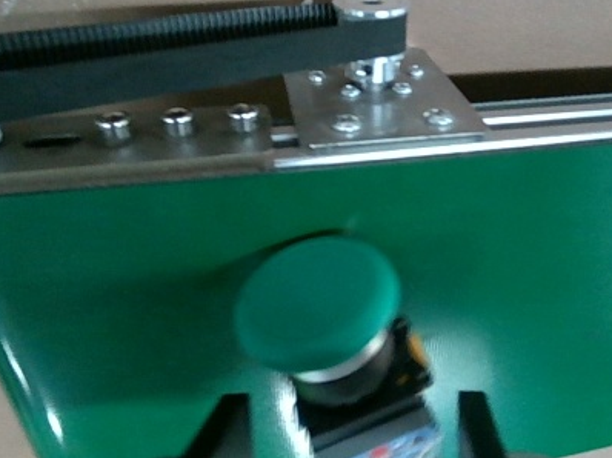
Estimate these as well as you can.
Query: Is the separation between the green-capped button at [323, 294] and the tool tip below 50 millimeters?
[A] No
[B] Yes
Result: [B]
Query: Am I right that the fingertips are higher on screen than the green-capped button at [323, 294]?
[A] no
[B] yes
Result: [A]
